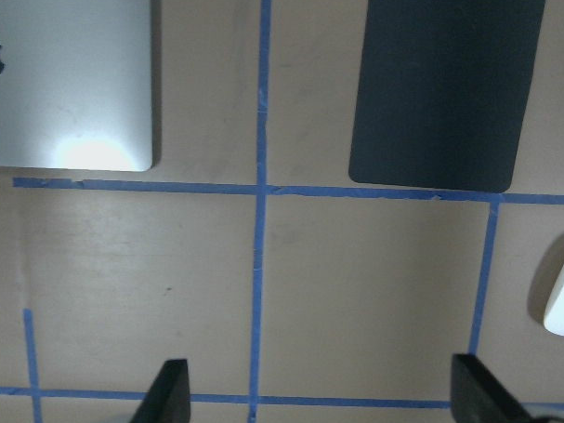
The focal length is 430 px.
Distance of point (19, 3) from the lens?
It's roughly 0.389 meters from the lens.
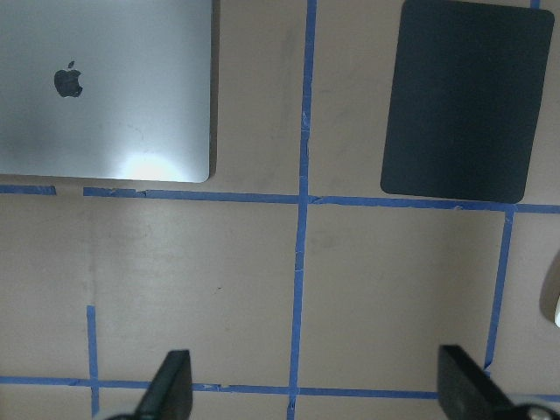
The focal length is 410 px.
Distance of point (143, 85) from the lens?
It's roughly 0.434 meters from the lens.
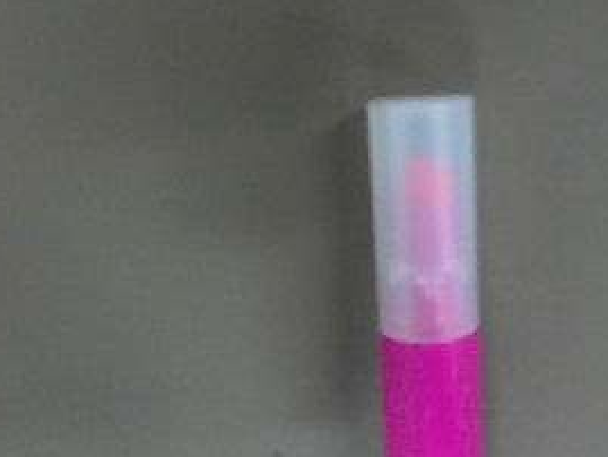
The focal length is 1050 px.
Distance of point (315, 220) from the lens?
It's roughly 0.179 meters from the lens.
